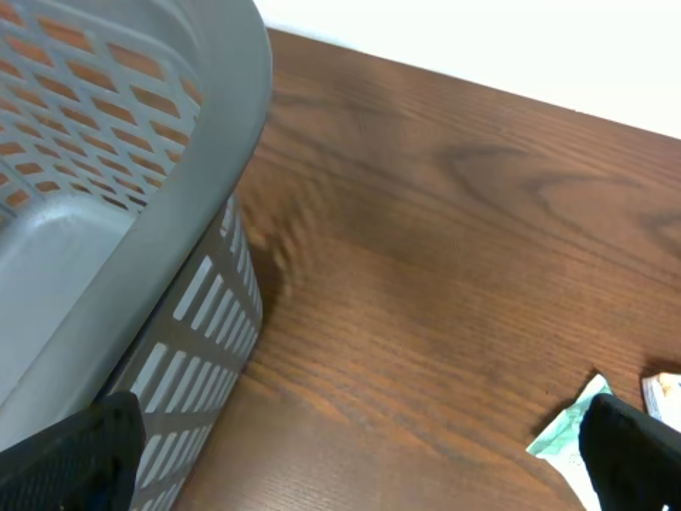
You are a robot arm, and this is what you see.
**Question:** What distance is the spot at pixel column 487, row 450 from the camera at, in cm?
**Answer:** 35.1 cm

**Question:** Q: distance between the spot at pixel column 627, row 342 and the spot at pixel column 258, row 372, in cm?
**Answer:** 30.9 cm

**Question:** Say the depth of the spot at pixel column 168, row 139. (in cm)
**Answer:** 27.7 cm

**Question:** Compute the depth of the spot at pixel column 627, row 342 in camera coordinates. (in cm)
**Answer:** 37.7 cm

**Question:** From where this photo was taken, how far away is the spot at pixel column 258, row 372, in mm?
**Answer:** 377 mm

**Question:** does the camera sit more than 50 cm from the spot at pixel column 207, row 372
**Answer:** no

